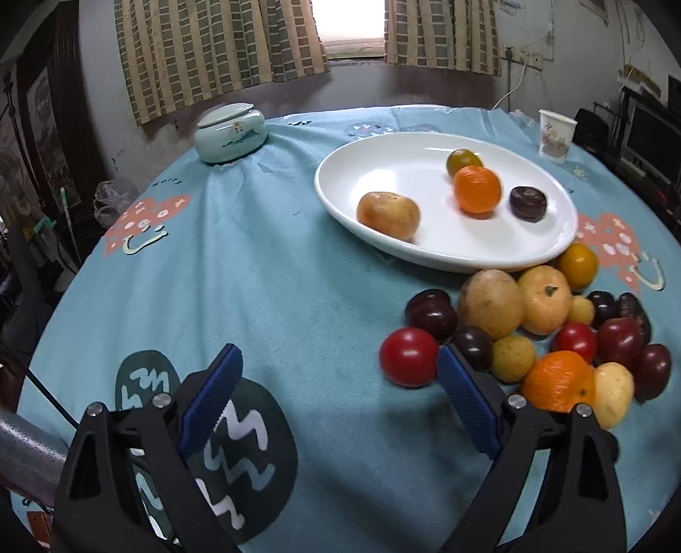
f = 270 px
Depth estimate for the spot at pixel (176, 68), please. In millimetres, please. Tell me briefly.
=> Approximately 662mm.
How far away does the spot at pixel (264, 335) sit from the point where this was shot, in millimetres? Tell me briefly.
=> The spot at pixel (264, 335) sits about 159mm away.
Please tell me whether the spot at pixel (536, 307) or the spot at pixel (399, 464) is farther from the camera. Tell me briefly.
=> The spot at pixel (536, 307) is farther.
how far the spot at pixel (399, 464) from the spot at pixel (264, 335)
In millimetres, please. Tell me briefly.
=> Around 108mm.
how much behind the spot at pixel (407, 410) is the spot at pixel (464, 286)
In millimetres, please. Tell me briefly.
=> 20mm, approximately.
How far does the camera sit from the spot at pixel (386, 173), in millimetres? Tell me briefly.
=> Around 282mm.
